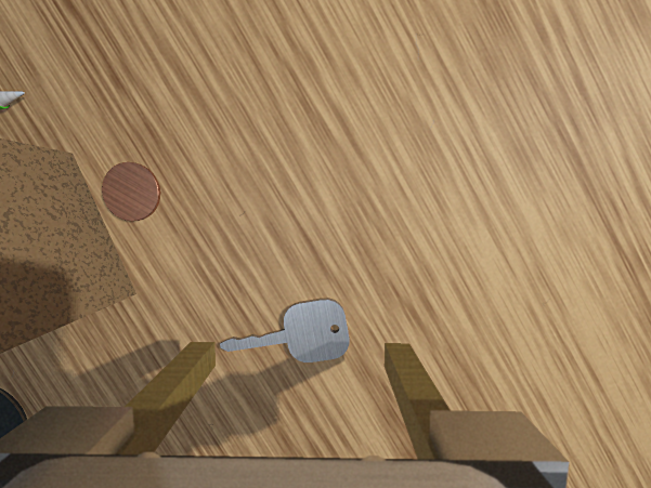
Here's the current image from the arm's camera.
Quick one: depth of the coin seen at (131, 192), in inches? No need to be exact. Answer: 5
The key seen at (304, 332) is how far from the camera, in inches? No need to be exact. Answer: 5
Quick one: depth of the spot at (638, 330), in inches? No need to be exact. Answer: 5
